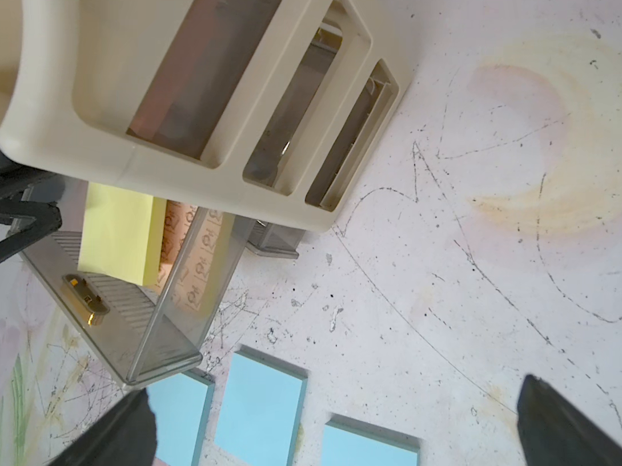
Please identify which of the spot at pixel 382,191 and the spot at pixel 9,283 is nearest the camera.

the spot at pixel 382,191

depth of the spot at pixel 609,159

257 millimeters

Which has more distance from the camera: the spot at pixel 462,406 or the spot at pixel 572,460?

the spot at pixel 462,406

Depth estimate for the spot at pixel 47,28, please.

115 millimeters

Range to the spot at pixel 402,359?

315 millimeters

